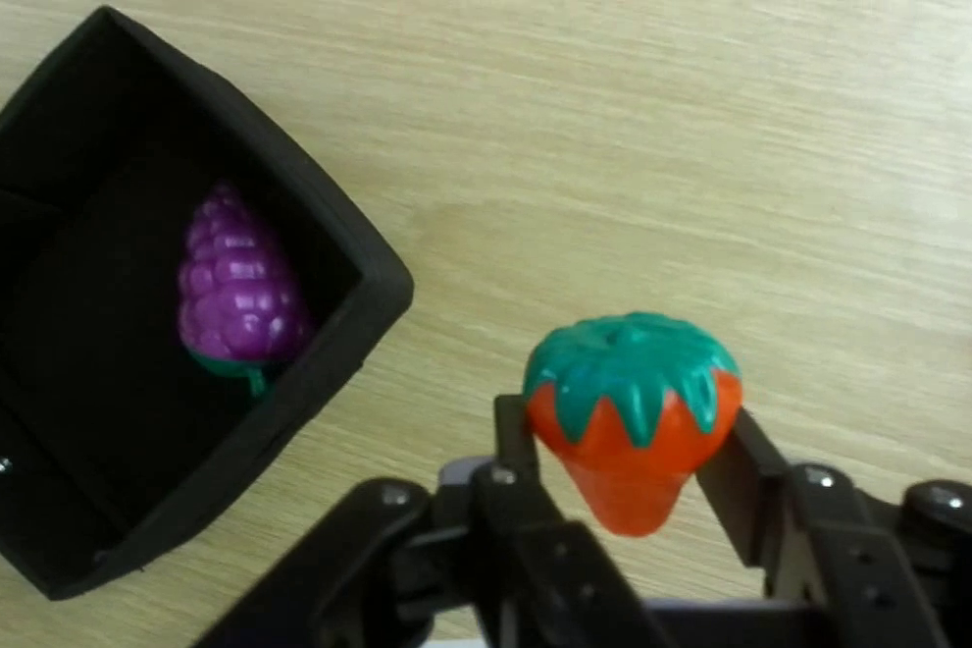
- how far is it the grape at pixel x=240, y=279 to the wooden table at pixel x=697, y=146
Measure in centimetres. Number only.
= 17.9
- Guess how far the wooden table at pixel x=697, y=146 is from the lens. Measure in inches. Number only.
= 11.0
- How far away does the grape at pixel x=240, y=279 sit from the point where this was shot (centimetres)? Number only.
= 25.8
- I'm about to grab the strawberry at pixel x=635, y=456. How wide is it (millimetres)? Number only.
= 42
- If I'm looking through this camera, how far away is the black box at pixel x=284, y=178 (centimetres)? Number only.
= 23.9
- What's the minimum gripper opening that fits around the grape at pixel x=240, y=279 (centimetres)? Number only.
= 4.3
